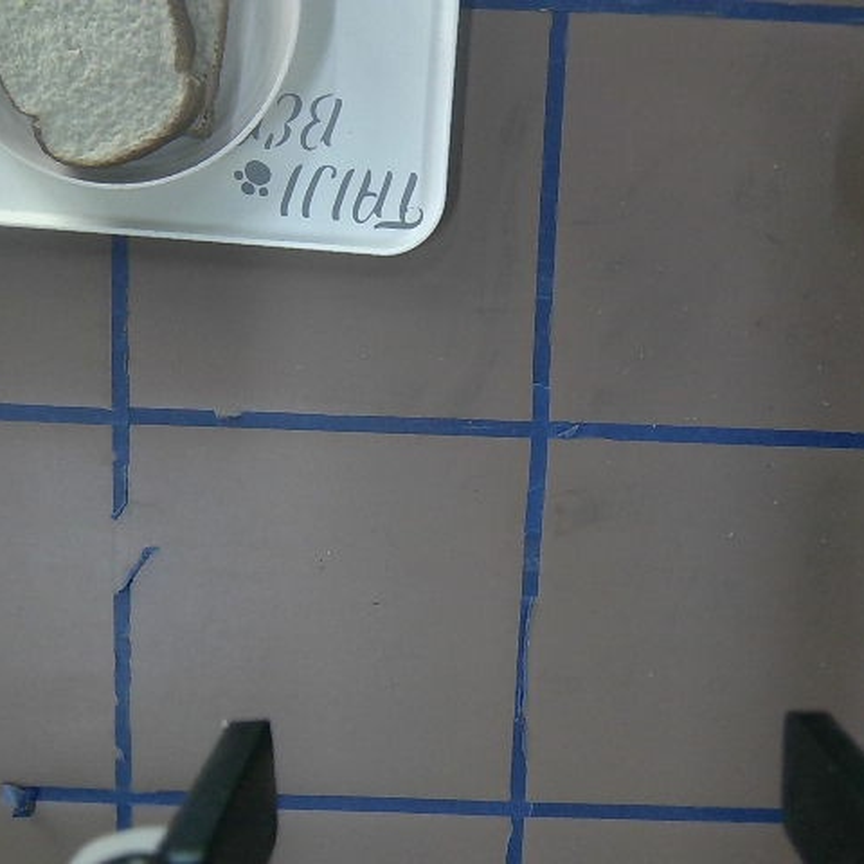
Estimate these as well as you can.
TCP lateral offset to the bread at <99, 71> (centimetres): left 19.9
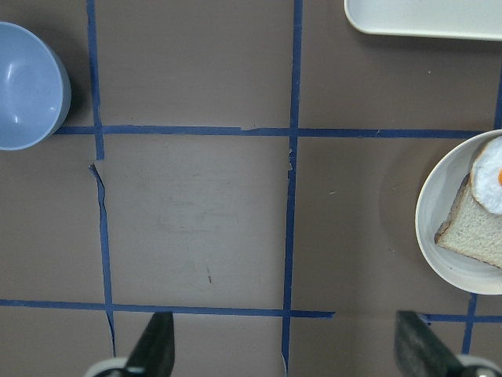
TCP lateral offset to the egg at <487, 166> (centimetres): right 25.3
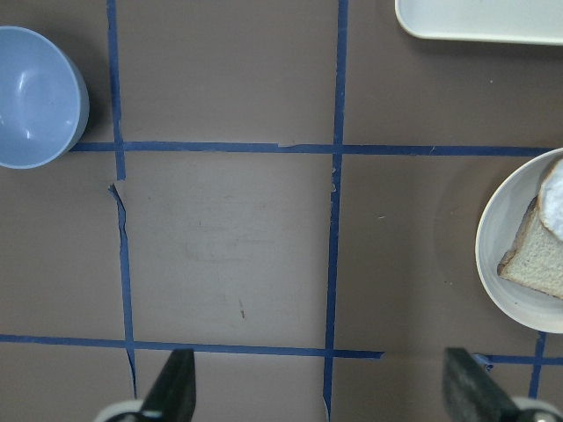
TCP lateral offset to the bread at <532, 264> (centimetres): right 24.9
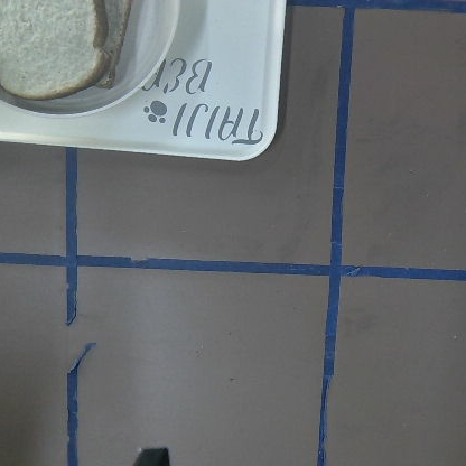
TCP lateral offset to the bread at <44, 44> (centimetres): left 21.2
